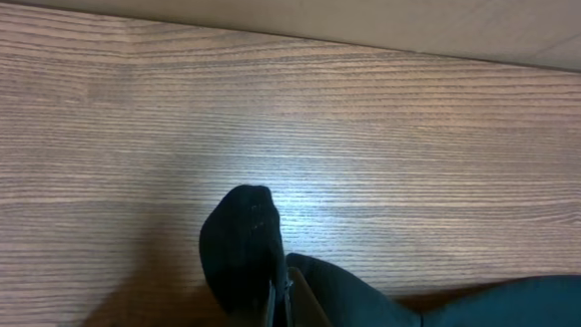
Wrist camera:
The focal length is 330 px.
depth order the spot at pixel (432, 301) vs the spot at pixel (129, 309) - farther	the spot at pixel (432, 301)
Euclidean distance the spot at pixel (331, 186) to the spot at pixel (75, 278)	0.22 m
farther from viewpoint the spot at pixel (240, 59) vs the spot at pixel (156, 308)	the spot at pixel (240, 59)
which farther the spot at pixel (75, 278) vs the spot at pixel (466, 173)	the spot at pixel (466, 173)
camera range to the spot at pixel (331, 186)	0.30 m
